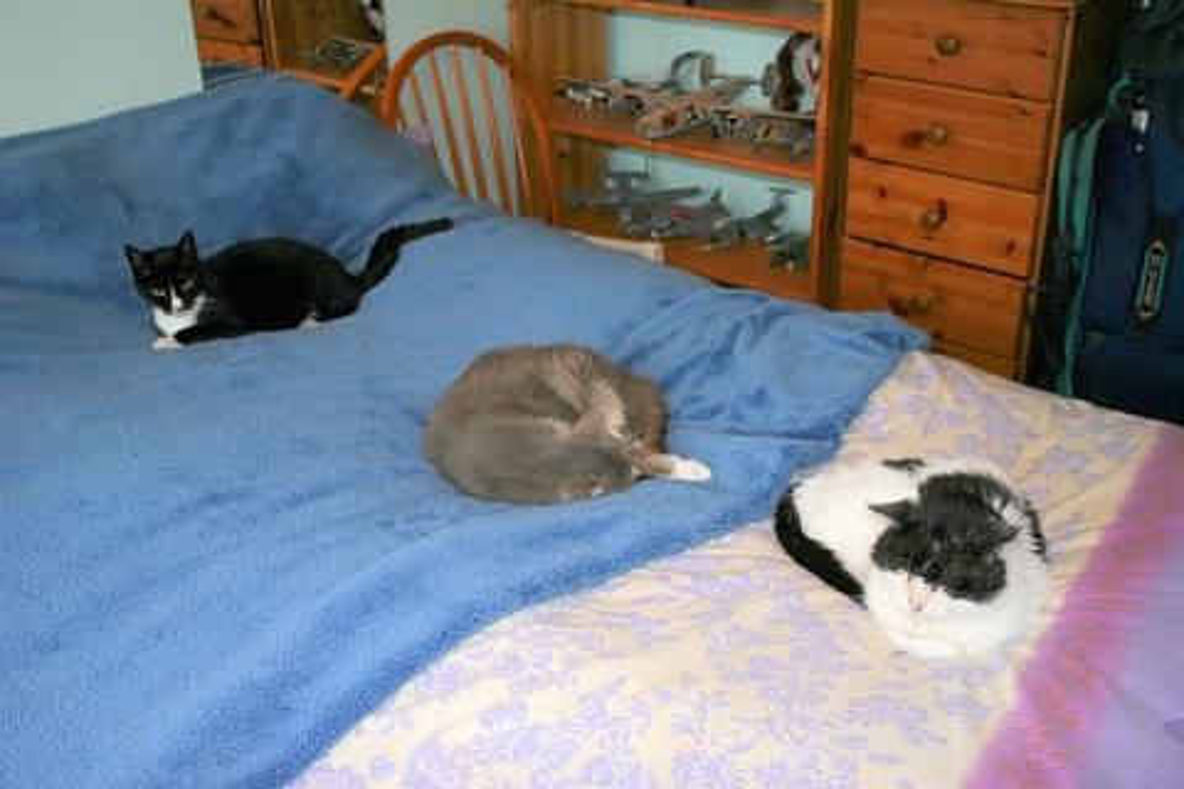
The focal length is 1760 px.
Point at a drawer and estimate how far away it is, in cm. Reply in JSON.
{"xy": [950, 131], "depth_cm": 329.8}
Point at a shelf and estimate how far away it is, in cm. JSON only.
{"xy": [677, 144], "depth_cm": 373.4}
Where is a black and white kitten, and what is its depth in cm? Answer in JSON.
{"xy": [257, 284], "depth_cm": 299.2}
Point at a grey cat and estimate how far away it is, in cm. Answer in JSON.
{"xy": [551, 427], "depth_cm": 256.9}
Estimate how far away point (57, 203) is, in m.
2.977
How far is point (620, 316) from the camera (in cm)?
285.6
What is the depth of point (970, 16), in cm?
319.6
